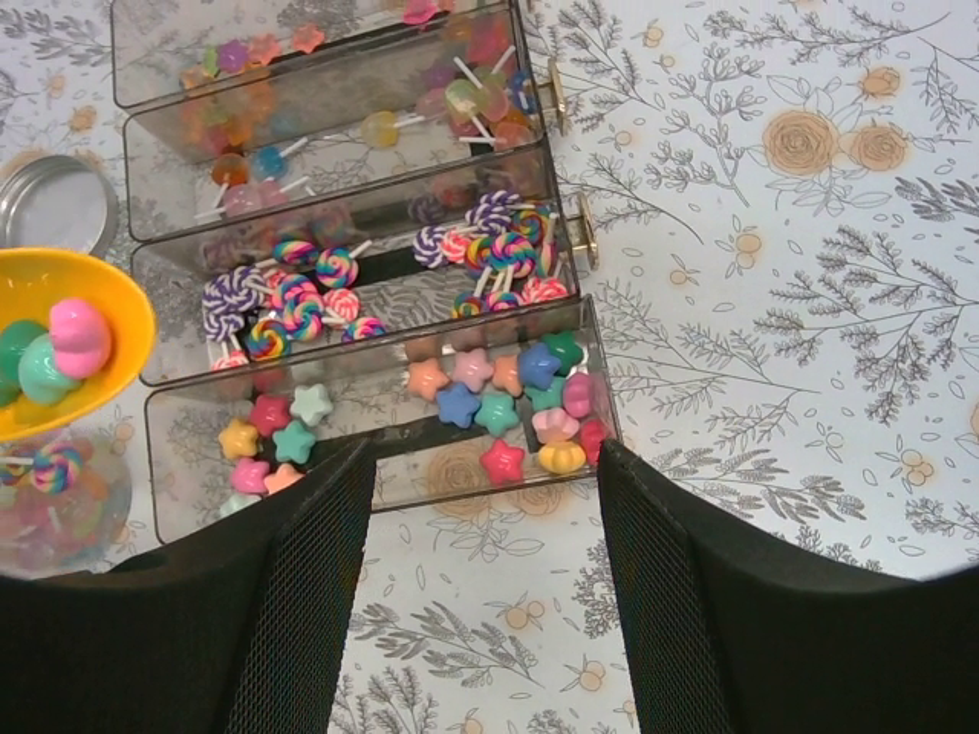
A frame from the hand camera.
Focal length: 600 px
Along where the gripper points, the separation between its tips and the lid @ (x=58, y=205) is 26.1 cm.
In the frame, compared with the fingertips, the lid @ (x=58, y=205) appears higher.
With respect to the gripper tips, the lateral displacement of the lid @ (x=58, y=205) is 29.0 cm to the left.
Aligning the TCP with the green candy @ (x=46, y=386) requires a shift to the left.
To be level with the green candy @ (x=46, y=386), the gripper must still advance 3.9 cm.
